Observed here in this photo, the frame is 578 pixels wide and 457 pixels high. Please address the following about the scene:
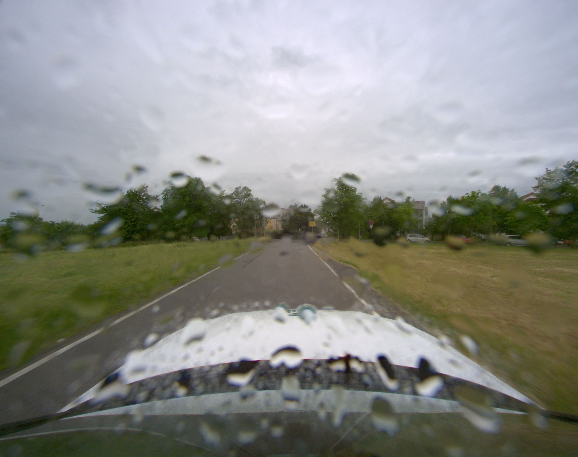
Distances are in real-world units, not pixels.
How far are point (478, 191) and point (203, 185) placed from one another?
3994cm

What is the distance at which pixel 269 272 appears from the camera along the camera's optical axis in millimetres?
7543

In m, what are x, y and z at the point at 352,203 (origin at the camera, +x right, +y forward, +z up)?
(8.26, 30.09, 3.30)

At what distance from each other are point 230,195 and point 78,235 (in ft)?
70.8

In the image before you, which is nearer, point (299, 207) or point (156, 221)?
point (156, 221)

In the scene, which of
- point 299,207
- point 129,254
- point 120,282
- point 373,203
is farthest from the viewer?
point 299,207

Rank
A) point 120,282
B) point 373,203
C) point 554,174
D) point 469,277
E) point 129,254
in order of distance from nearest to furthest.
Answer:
point 120,282
point 469,277
point 129,254
point 554,174
point 373,203

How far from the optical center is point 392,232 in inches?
1780

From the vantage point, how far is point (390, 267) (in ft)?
28.2

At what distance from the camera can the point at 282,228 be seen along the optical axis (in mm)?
62354

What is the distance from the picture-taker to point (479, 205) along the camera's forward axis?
28736 millimetres

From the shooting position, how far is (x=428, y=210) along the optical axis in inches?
2526

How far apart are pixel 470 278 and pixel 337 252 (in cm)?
774

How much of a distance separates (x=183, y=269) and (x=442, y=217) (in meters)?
41.5

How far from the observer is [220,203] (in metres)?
40.3

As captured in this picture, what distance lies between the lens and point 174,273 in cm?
731

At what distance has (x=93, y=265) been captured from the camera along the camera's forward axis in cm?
874

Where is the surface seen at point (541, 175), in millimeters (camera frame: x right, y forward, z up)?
(32232, 28039, 6637)

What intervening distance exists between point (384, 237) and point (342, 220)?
19.4m

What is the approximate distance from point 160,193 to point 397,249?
32.9 m

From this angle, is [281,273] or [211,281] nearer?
[211,281]

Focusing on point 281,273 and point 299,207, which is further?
point 299,207

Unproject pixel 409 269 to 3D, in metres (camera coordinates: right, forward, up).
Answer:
(4.33, 8.02, -1.55)
